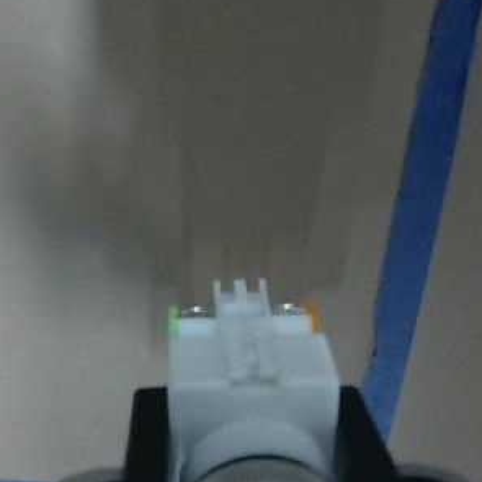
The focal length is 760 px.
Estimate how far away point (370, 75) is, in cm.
16.3
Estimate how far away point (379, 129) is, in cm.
16.8
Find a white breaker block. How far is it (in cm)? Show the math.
Position in the image: (255, 388)
Edge pixels: (169, 388), (339, 379)
Apparent size = √((339 − 169)² + (388 − 379)²) = 170 px
Physical size ≈ 3.0 cm
Depth = focal length × physical size / apparent size = 760 × 3.0 / 170 = 13.4 cm
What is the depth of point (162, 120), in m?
0.167
